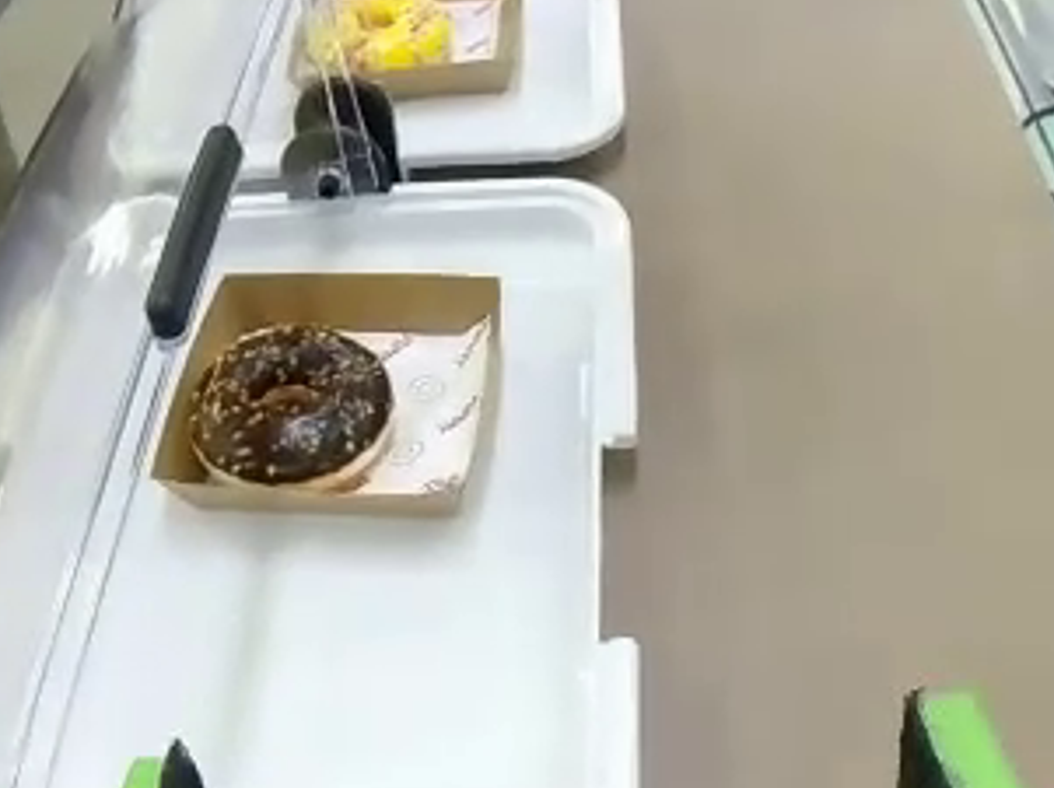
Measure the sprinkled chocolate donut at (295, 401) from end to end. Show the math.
Real size ≈ 9.0 cm
Opposite edges: (194, 406), (390, 406)
Size in the image = 390 - 194 = 196 px
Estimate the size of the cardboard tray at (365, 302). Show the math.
Real size ≈ 14.7 cm
Opposite edges: (177, 385), (492, 399)
Size in the image = sqrt((492 - 177)^2 + (399 - 385)^2) = 315 px
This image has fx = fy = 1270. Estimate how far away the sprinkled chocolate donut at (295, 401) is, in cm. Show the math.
Distance = focal length * real size / size in the image = 1270 * 9.0 / 196 = 58.3 cm
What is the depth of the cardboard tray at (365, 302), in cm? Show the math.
Distance = focal length * real size / size in the image = 1270 * 14.7 / 315 = 59.3 cm
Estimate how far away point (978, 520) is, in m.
0.517
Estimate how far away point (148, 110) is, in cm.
49.8
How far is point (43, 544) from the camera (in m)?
0.349
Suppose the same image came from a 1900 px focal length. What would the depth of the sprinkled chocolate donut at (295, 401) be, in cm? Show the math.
Distance = focal length * real size / size in the image = 1900 * 9.0 / 196 = 87.2 cm
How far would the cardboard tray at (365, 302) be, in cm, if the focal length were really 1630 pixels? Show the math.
Distance = focal length * real size / size in the image = 1630 * 14.7 / 315 = 76.1 cm
